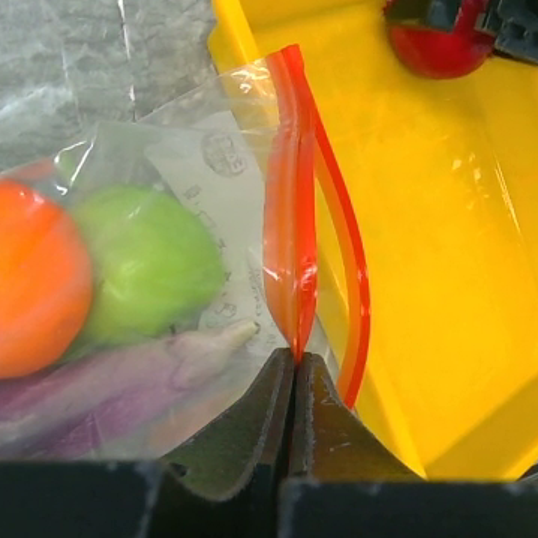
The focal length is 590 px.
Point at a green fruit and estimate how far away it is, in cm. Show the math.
Location: (158, 269)
Opposite edges: (145, 187), (153, 337)
Size in pixels = √((153 - 145)² + (337 - 187)²) = 150 px
Physical size ≈ 6.9 cm
Distance = focal length · physical size / size in pixels = 590 · 6.9 / 150 = 27.1 cm
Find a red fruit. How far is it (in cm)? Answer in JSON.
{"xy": [435, 53], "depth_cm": 41.3}
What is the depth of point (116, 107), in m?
0.340
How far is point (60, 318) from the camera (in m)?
0.231
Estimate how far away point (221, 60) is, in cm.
35.7
